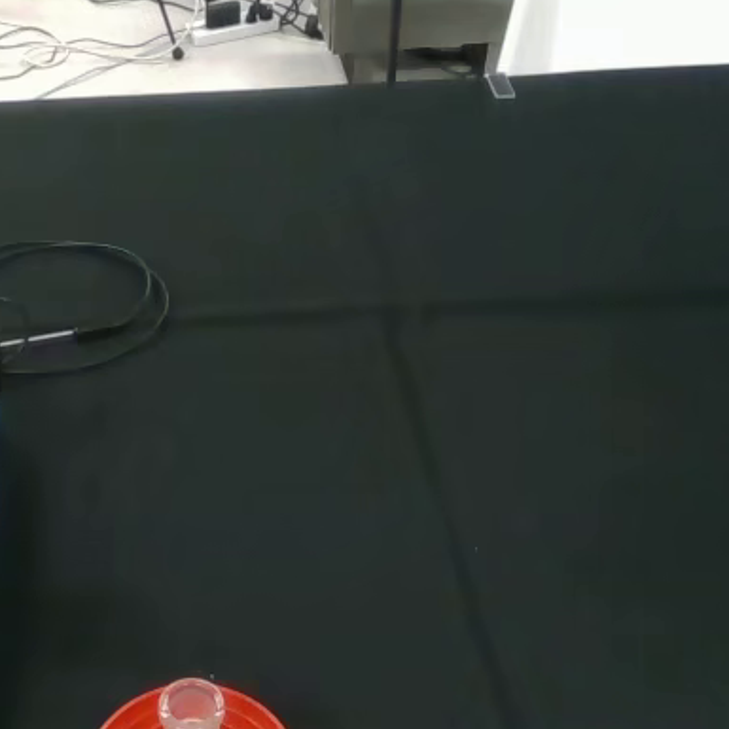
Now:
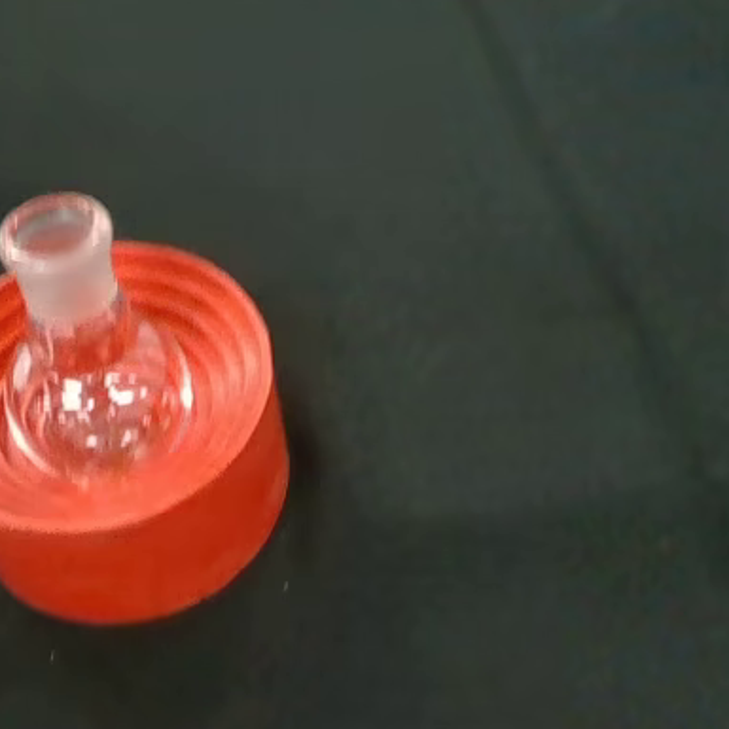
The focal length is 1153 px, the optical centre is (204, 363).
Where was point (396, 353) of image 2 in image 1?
out of view
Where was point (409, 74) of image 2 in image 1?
[394, 548]
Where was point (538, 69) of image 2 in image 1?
[480, 558]
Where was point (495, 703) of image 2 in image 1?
out of view
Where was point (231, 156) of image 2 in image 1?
[272, 595]
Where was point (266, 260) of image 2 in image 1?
[292, 682]
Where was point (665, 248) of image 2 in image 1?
[552, 713]
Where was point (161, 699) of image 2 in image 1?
out of view
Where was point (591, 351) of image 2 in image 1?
out of view
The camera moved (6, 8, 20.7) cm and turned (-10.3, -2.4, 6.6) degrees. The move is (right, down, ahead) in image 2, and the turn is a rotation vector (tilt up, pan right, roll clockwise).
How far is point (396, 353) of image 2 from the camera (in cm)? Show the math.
In image 1: out of view, so can't triangulate
Depth: about 34.7 cm
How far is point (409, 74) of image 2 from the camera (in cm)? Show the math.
In image 1: (394, 548)
Lens distortion: small
With the camera's turn undone = (394, 548) rotated by (10.3, 2.4, -6.6) degrees = (450, 315)
Disparity in y = 315 - 74 = 241 px
Pixels from centre = 315 - 363 = -48 px
Depth = (focal length * move down - pixels from centre * move ahead) / disparity = (1153 * 8 - (-48) * 20.7) / 241 = (9224 - (-993.6)) / 241 = 10217.6 / 241 = 42.4 cm
